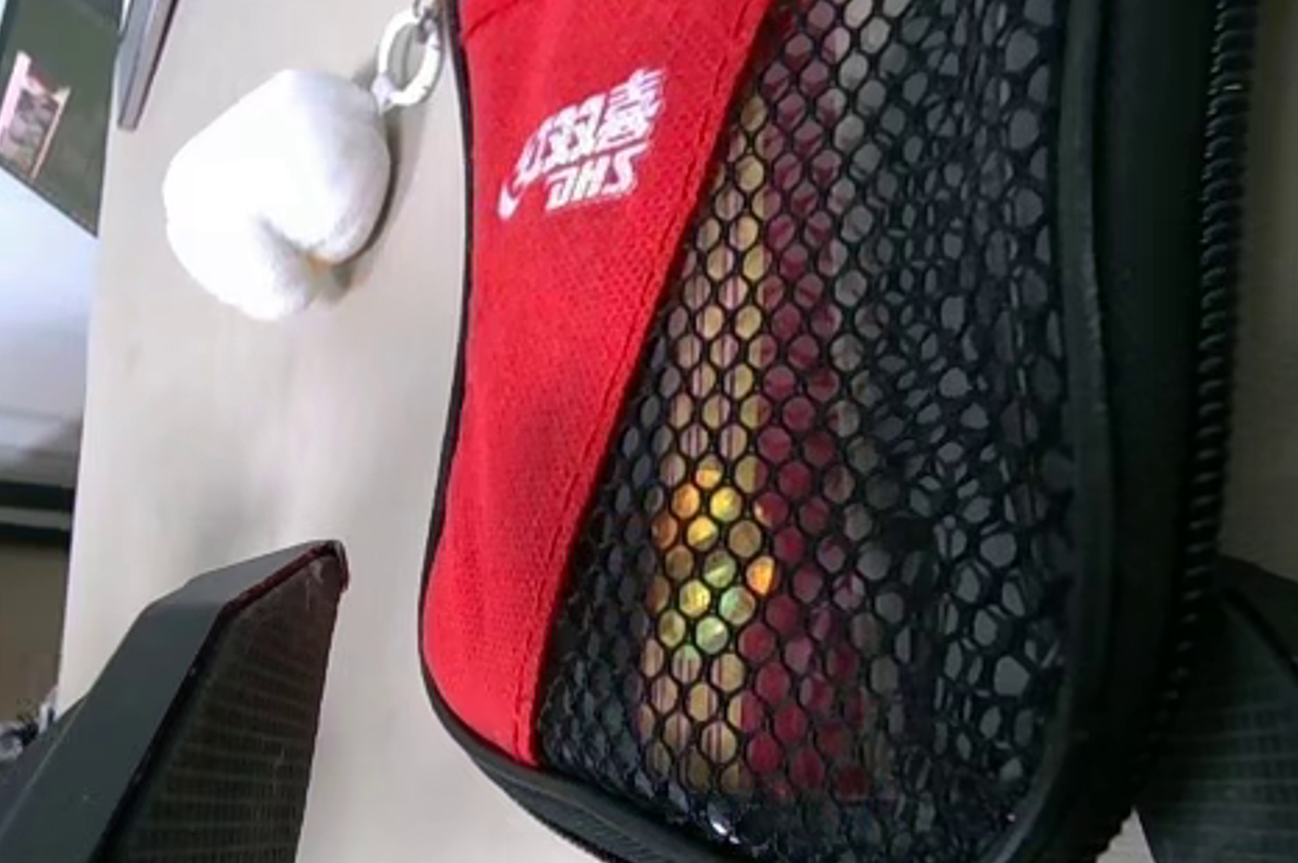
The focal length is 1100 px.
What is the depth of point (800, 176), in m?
0.110
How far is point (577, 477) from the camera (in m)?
0.131
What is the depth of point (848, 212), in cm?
10.4
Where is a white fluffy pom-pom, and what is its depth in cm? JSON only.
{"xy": [277, 185], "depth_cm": 26.7}
